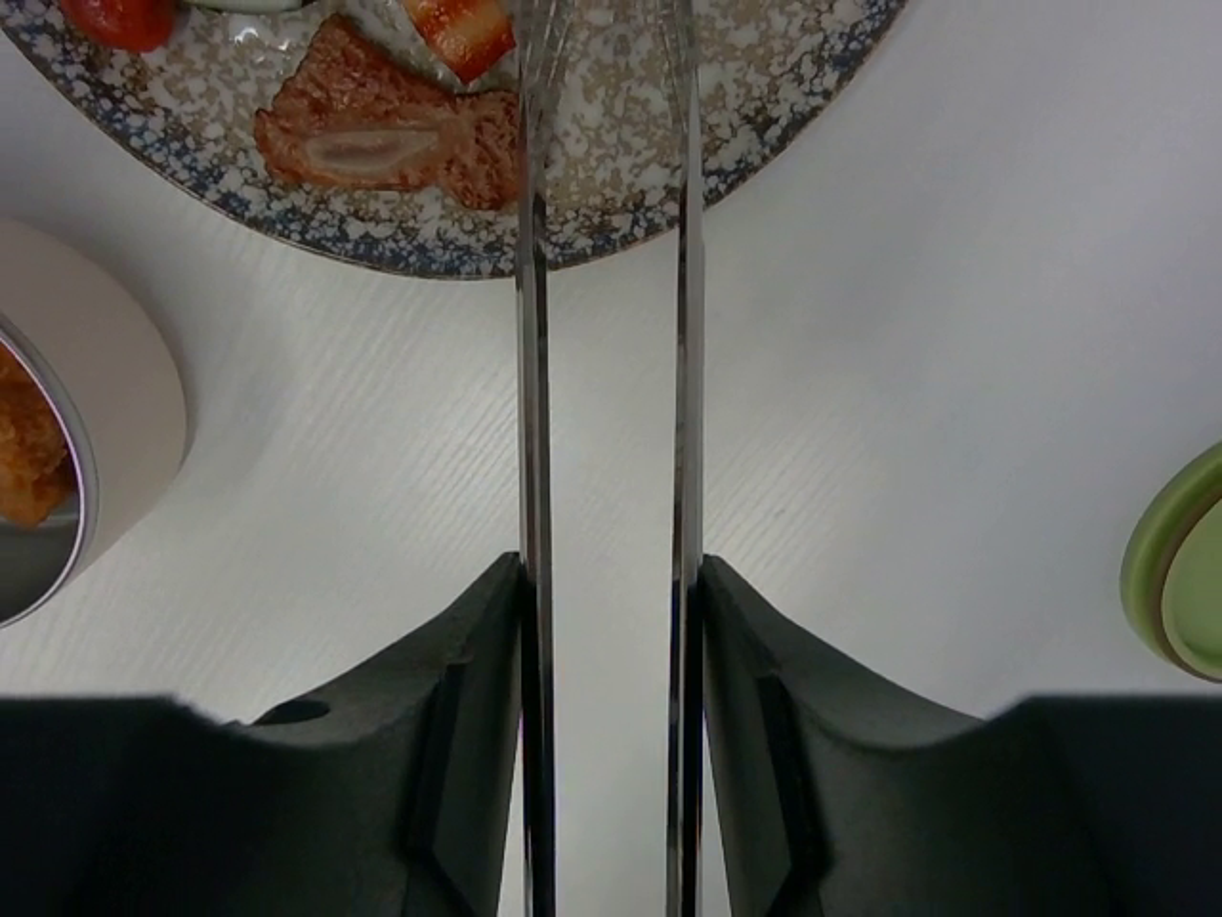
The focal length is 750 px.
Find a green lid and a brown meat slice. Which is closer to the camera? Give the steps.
Green lid: at (1173, 558), depth ~ 27.9 cm
Brown meat slice: at (350, 123), depth ~ 20.6 cm
Comparison: 20.6 < 27.9
Closer to the camera: brown meat slice
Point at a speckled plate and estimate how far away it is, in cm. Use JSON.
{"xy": [180, 104], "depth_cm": 20.6}
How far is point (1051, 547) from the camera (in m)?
0.292
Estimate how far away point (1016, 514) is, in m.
0.285
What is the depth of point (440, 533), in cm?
27.7
